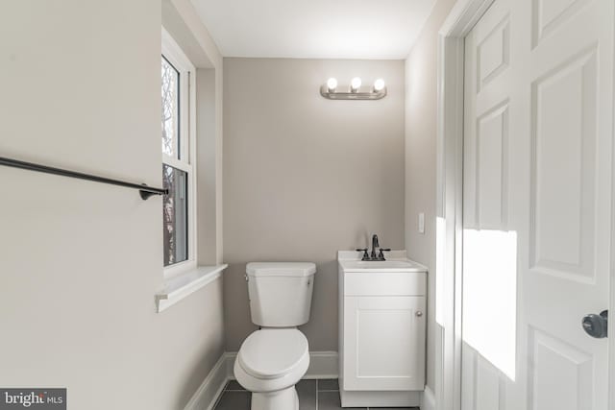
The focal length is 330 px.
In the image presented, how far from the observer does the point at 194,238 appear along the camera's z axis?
2.19 m

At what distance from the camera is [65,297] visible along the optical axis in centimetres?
85

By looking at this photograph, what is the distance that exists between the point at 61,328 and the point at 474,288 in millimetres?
1557

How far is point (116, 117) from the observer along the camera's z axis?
107 centimetres

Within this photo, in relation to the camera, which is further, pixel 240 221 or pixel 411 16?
pixel 240 221

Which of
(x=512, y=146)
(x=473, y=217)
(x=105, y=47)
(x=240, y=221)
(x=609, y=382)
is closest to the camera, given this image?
(x=609, y=382)

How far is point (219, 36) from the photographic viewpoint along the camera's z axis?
6.98ft

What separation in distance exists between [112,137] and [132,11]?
0.49 meters

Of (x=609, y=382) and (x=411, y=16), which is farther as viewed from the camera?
(x=411, y=16)

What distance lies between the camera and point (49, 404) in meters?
0.79

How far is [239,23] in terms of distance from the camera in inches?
77.9

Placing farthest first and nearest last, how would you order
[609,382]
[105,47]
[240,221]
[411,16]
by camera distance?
[240,221] → [411,16] → [105,47] → [609,382]

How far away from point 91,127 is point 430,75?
1.68 meters

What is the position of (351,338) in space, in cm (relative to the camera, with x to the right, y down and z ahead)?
(26, 79, 193)

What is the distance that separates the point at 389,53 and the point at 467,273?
5.22ft

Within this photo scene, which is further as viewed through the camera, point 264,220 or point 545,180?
point 264,220

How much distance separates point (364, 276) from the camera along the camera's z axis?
1.94 metres

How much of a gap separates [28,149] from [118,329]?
2.05 ft

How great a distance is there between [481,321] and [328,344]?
127cm

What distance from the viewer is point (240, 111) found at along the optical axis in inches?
94.5

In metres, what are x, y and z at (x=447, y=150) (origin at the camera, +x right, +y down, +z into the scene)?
(0.70, -0.27, 1.64)

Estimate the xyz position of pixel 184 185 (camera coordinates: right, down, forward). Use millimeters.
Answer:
(-801, -125, 2121)

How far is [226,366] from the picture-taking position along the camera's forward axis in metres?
2.37
